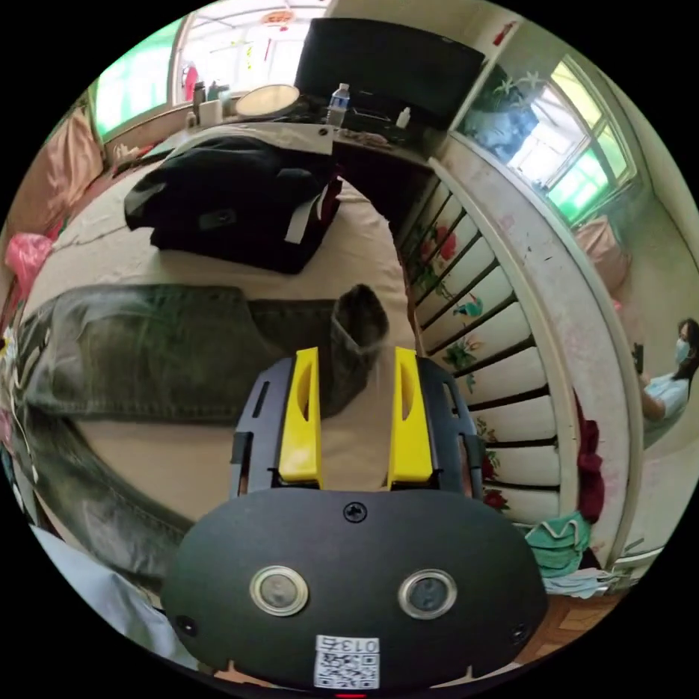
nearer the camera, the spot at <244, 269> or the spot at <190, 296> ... the spot at <190, 296>
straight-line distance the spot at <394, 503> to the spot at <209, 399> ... 267 millimetres
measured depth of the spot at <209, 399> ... 229 millimetres
